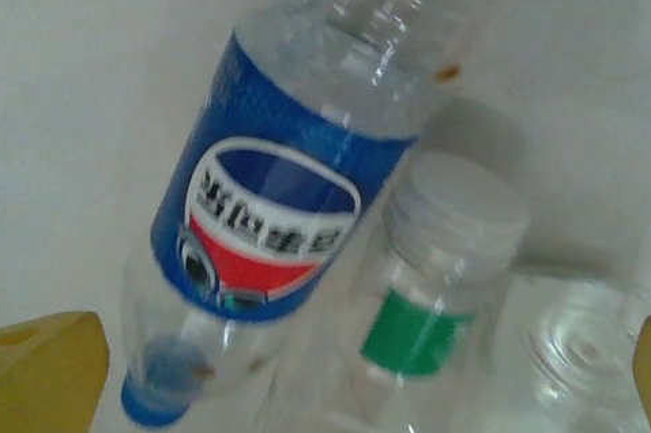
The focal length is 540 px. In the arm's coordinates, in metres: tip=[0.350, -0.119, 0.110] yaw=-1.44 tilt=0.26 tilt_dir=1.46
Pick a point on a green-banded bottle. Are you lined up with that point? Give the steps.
Green-banded bottle: pixel (441, 286)
Spot straight below the gripper: (432, 169)
Offset right in the picture ≈ 0.007 m
Offset up in the picture ≈ -0.028 m
Picture right, in the arm's axes = (cos(yaw), sin(yaw)) = (cos(-1.44), sin(-1.44)) = (0.130, -0.991)
Picture up, in the arm's axes = (-sin(yaw), cos(yaw)) = (0.991, 0.130)
Move = offset right * picture right + offset up * picture up = 0.007 * (0.130, -0.991) + (-0.028) * (0.991, 0.130) = (-0.027, -0.011) m
Target = tip + move = (0.350, -0.119) + (-0.027, -0.011) = (0.323, -0.130) m
Length of the move = sqrt((-0.027)^2 + (-0.011)^2) = 0.029 m
Lined up (within 0.02 m)? 0.029 >= 0.02, so no
